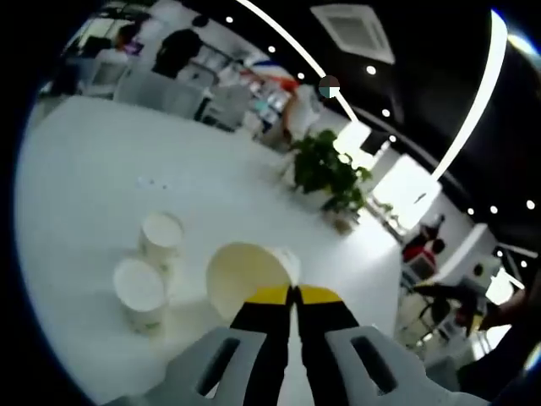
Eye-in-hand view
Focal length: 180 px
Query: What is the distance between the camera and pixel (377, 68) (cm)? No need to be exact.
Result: 223 centimetres
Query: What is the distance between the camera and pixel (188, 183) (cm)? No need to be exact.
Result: 38 centimetres
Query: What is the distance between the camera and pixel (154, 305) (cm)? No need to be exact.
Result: 10 centimetres
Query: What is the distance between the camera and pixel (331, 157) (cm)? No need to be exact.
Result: 61 centimetres
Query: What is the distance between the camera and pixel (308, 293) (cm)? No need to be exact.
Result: 10 centimetres
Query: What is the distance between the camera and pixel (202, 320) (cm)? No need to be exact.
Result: 18 centimetres
